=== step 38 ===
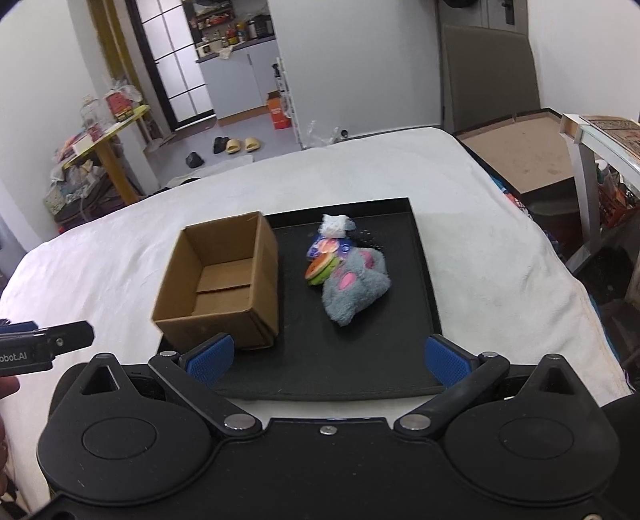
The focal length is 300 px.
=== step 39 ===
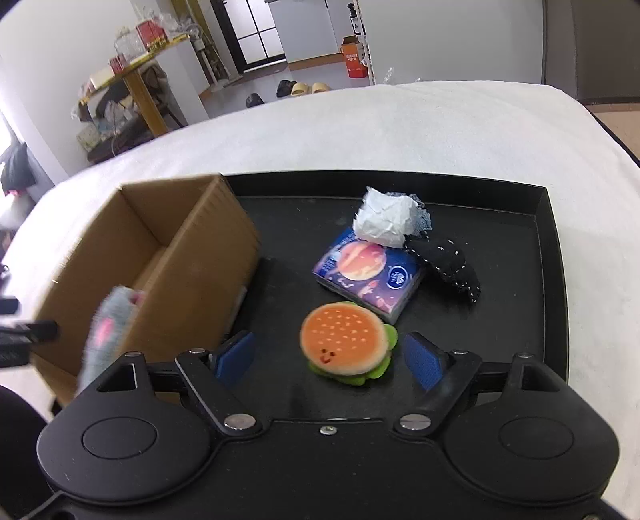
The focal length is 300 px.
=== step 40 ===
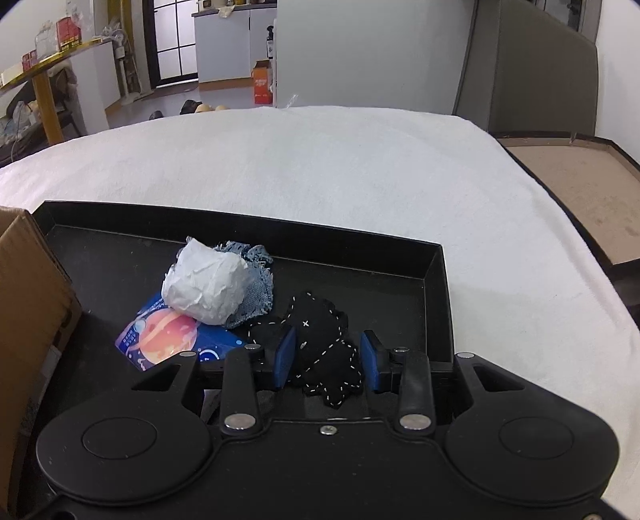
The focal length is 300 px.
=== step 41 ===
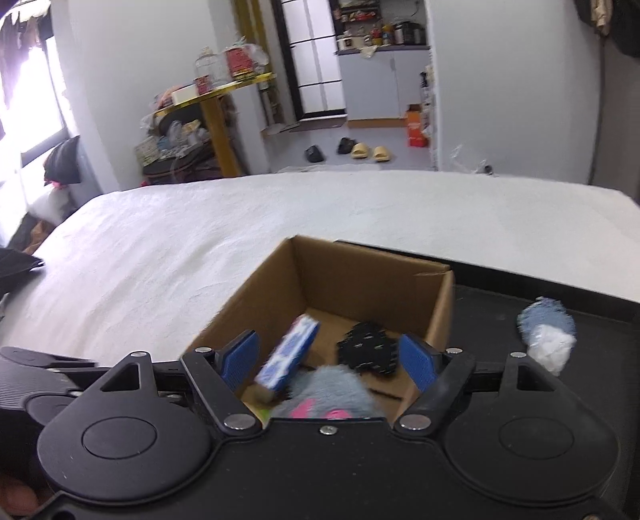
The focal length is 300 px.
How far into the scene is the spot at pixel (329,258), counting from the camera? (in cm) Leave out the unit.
27.4

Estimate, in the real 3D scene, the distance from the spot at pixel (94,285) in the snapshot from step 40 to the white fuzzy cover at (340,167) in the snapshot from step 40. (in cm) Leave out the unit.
27.6

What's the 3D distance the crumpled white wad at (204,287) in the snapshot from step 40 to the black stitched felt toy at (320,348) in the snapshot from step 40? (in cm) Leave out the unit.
6.6

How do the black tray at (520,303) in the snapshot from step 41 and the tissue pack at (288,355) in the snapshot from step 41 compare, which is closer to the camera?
tissue pack

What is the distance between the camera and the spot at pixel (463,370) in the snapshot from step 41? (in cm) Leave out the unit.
7.8

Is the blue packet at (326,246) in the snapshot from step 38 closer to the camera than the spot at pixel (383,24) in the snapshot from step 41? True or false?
true

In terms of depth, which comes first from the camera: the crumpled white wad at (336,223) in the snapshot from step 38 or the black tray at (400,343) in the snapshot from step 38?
black tray

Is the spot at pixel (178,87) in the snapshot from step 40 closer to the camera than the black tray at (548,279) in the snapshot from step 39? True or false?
false

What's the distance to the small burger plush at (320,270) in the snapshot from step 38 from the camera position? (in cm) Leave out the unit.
43.2

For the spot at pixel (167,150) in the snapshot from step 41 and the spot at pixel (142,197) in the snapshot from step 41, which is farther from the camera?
spot at pixel (167,150) in the snapshot from step 41

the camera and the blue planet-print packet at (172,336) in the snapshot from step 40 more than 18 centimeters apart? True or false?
false

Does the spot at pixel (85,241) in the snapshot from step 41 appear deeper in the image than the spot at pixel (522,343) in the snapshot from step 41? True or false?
true

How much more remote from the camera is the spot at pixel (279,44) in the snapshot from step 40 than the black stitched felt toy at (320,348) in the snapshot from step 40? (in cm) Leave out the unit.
92.7

